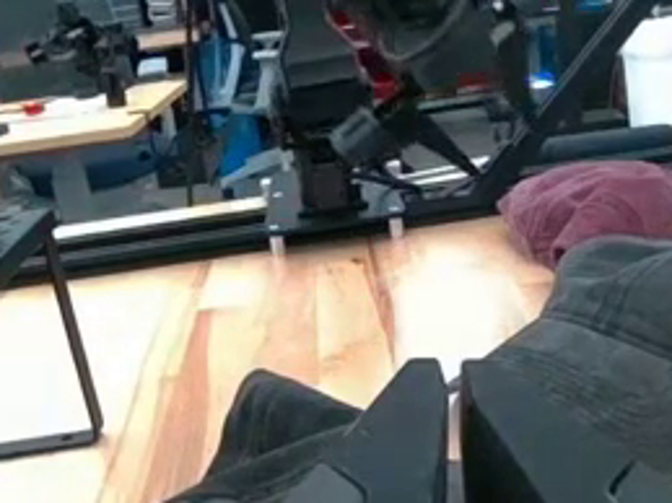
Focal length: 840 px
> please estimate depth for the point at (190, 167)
2.1 m
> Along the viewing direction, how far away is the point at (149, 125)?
2.2 m
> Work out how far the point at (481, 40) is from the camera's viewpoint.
0.5 m
